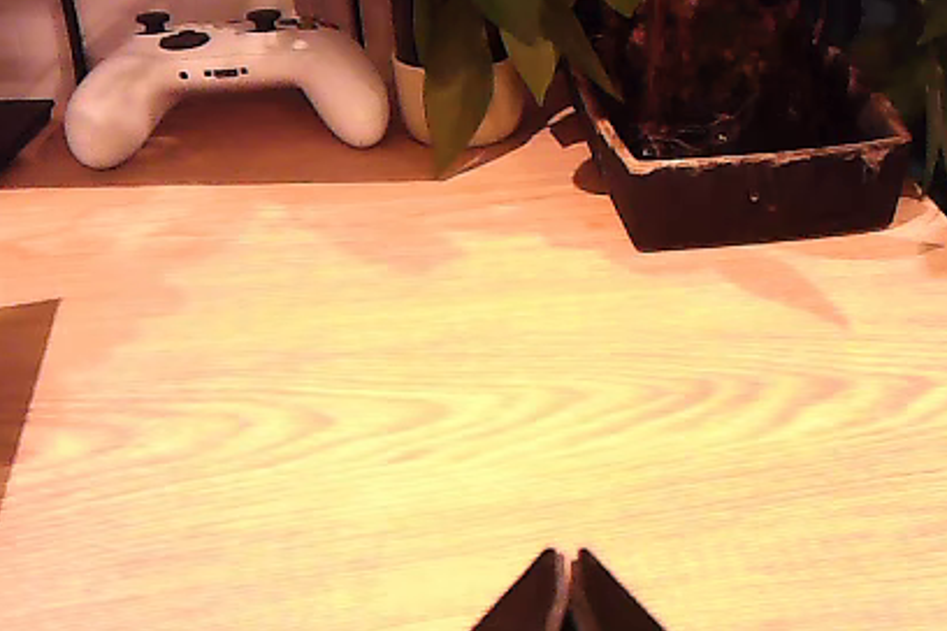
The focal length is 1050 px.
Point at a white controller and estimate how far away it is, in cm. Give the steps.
Position in the image: (121, 103)
Opposite edges: (72, 96), (375, 71)
Size in the image = √((375 − 72)² + (96 − 71)²) = 304 px
Physical size ≈ 14.9 cm
Depth = focal length × physical size ÷ size in the image = 1050 × 14.9 ÷ 304 = 51.5 cm
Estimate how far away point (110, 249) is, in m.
0.468
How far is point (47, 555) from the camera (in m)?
0.313
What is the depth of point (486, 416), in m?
0.364
